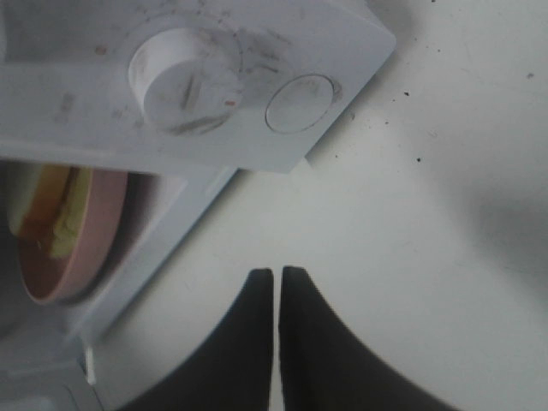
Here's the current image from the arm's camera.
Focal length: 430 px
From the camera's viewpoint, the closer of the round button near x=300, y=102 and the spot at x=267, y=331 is the spot at x=267, y=331.
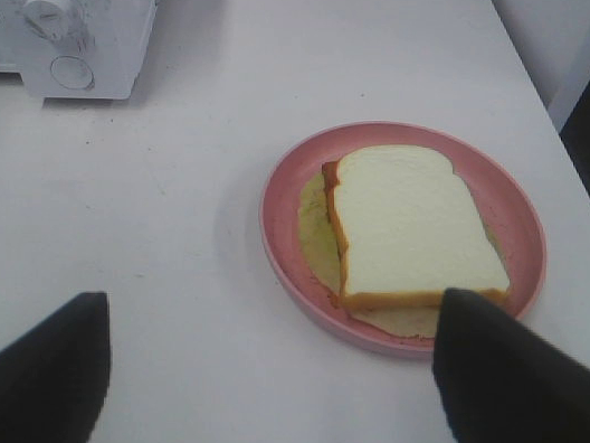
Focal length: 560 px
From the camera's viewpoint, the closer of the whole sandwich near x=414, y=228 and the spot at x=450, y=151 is the whole sandwich near x=414, y=228.
